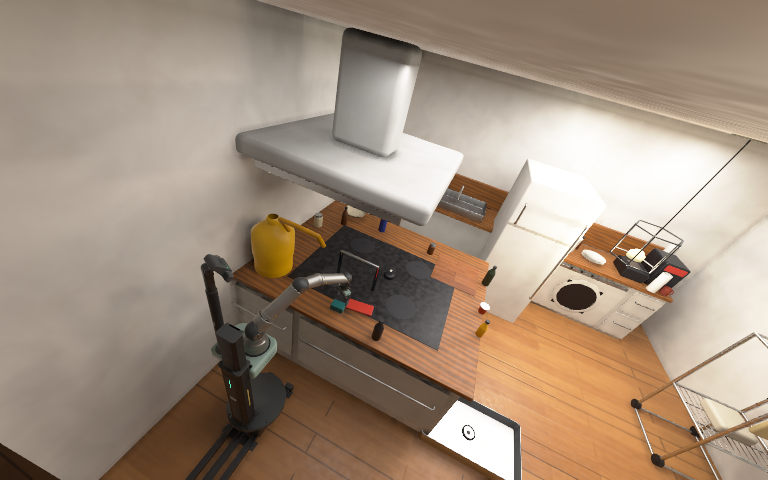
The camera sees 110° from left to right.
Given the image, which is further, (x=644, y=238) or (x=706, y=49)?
(x=644, y=238)

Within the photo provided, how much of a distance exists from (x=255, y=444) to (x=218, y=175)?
198.1 cm

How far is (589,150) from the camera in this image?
139.27 inches

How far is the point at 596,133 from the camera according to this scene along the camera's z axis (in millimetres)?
3428

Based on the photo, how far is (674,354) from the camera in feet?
11.735

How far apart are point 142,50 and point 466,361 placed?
2461mm

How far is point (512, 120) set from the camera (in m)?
3.693

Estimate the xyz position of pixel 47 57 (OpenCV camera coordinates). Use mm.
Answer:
(-1100, -597, 890)

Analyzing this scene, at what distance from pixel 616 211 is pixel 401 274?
3336mm

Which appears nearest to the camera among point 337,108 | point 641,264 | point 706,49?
point 706,49

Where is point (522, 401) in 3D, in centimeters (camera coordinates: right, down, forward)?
(143.4, 167.2, 281.8)

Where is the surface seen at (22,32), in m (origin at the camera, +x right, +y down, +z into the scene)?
(-1.099, -0.631, 0.827)

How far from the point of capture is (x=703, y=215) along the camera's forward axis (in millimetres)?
3425

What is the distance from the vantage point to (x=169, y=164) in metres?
1.383

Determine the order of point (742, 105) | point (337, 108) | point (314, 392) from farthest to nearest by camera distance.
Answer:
point (314, 392), point (337, 108), point (742, 105)

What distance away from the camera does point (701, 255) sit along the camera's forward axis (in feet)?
11.920

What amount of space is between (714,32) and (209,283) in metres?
1.593

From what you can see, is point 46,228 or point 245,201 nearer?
point 46,228

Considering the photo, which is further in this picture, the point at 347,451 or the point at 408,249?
the point at 408,249

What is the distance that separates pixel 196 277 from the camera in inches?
72.44

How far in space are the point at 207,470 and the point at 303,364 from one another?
91.3cm

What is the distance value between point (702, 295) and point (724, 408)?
5.722 feet

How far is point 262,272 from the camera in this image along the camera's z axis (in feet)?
7.163
